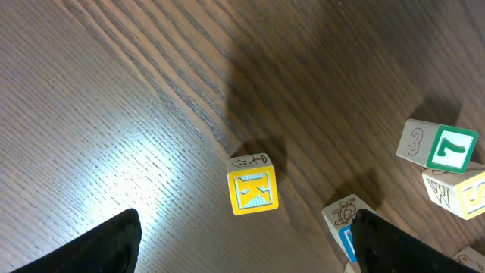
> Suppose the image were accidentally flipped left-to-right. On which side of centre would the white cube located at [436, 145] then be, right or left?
left
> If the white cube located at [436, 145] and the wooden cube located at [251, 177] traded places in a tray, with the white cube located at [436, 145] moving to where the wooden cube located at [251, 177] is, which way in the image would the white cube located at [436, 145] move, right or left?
left
